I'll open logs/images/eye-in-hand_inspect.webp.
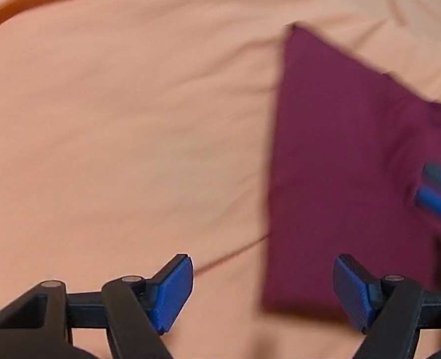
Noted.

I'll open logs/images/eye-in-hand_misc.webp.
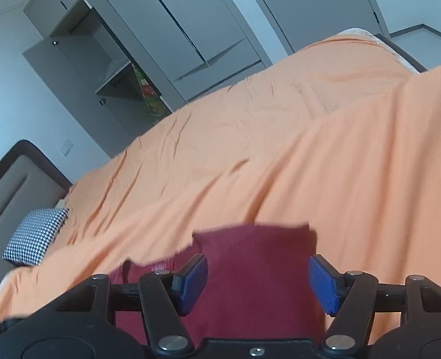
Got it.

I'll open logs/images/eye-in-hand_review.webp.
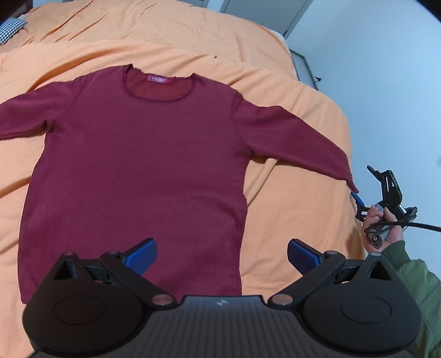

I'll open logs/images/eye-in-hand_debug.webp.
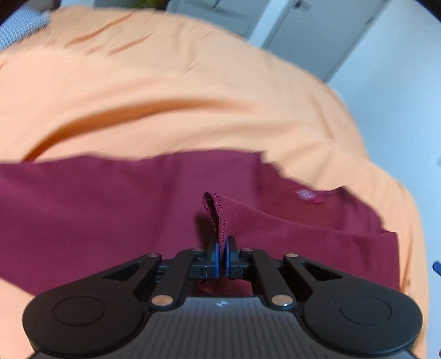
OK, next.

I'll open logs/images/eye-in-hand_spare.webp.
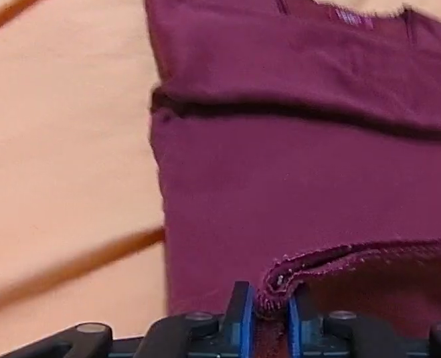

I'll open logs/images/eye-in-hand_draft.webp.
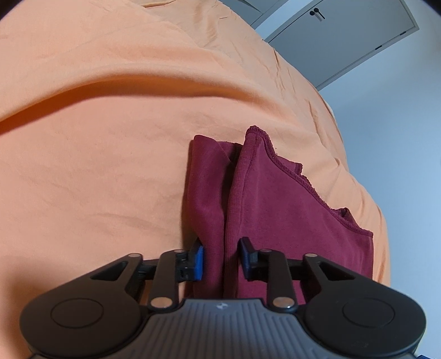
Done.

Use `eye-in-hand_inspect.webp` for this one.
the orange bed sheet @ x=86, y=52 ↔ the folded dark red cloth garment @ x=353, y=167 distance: 26.5 centimeters
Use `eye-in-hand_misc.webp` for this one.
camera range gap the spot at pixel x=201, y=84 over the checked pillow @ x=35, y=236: 109.6 centimeters
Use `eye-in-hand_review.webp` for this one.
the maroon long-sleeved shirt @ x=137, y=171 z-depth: 32.5 centimeters
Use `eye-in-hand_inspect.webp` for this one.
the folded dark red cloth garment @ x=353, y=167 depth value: 32.3 centimeters
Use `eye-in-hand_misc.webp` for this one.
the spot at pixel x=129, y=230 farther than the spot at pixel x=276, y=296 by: 28.2 centimeters
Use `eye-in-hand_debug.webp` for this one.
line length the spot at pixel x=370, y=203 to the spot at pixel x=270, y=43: 217.6 centimeters
